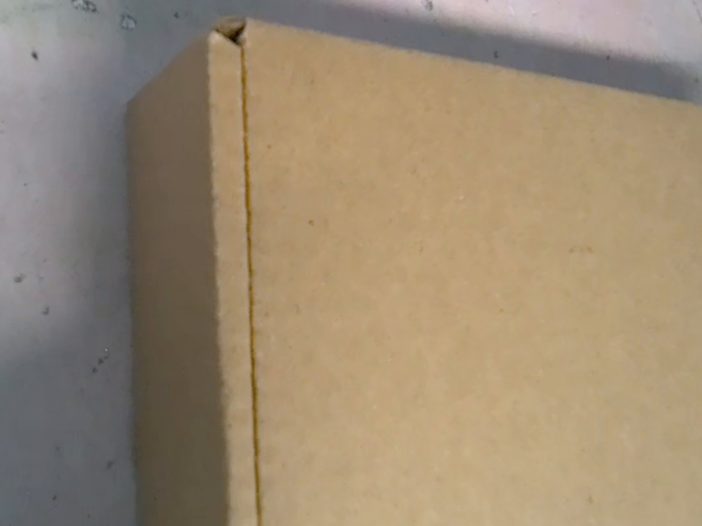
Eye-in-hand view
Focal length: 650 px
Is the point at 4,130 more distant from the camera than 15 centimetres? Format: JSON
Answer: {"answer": false}
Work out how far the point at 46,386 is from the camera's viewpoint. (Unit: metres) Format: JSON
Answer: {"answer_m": 0.114}
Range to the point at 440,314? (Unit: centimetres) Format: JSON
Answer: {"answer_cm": 12.0}
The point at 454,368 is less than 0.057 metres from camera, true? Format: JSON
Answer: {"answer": false}
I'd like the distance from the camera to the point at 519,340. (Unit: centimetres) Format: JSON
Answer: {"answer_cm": 13.2}
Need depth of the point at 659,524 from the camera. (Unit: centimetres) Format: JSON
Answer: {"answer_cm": 15.6}
